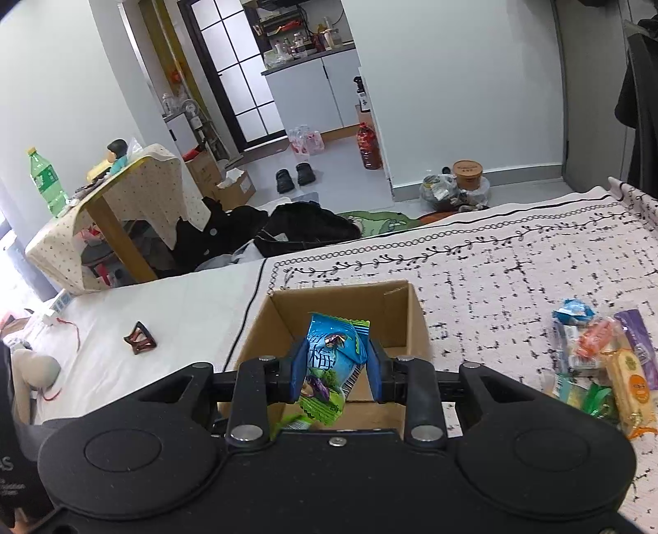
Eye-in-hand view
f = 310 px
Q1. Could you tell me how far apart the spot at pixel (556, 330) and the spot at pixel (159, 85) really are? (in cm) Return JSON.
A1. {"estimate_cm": 341.7}

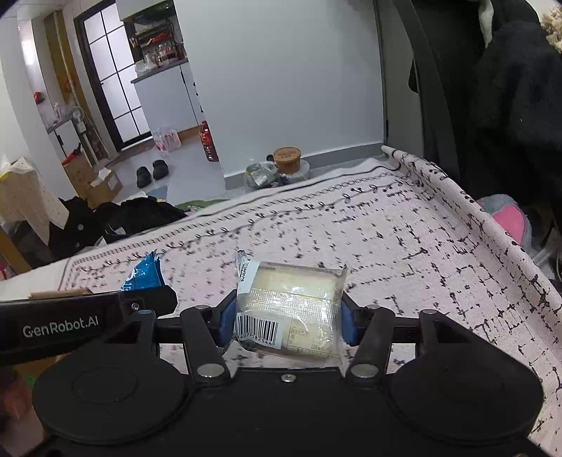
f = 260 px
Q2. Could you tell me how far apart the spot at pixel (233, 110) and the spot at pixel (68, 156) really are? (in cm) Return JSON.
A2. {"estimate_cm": 140.5}

